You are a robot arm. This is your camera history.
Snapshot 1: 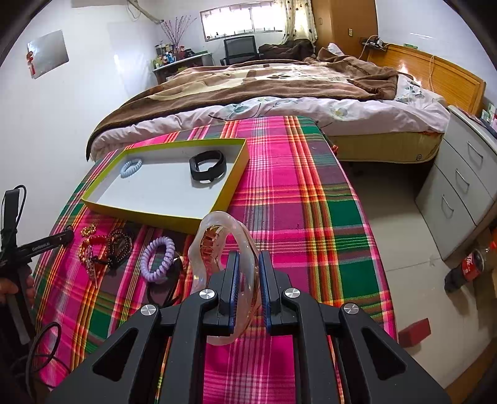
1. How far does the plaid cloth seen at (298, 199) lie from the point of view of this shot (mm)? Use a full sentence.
The depth at the plaid cloth seen at (298, 199) is 221 mm.
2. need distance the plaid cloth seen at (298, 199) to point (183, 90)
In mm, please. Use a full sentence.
Taking depth into account, the plaid cloth seen at (298, 199) and point (183, 90) are 999 mm apart.
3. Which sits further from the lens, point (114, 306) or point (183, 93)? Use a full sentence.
Of point (183, 93) and point (114, 306), the more distant from the viewpoint is point (183, 93).
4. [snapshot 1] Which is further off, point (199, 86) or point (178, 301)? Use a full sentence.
Checking point (199, 86) against point (178, 301), the farther from the camera turns out to be point (199, 86).
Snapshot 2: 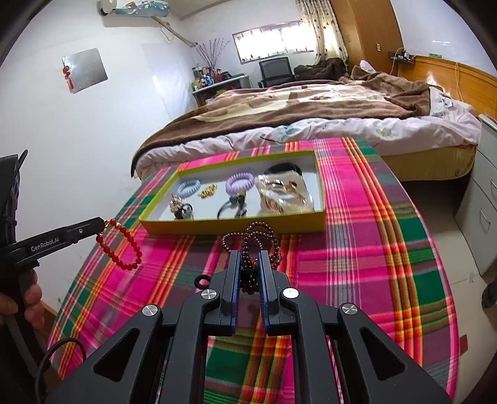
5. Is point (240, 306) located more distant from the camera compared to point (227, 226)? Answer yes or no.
no
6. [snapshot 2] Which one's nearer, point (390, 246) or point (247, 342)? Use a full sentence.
Of point (390, 246) and point (247, 342), the shallower in depth is point (247, 342).
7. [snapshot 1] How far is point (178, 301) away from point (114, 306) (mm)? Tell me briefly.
Between point (178, 301) and point (114, 306), the distance is 87 mm.
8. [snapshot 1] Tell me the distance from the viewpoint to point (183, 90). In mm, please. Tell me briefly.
Measured from the camera, point (183, 90) is 869 mm away.
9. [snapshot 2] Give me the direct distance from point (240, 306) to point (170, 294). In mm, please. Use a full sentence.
The real-world distance between point (240, 306) and point (170, 294) is approximately 91 mm.
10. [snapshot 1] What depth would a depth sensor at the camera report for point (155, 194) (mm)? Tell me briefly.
The camera is separated from point (155, 194) by 264 mm.
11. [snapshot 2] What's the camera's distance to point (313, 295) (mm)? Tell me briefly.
Point (313, 295) sits 157 mm from the camera.
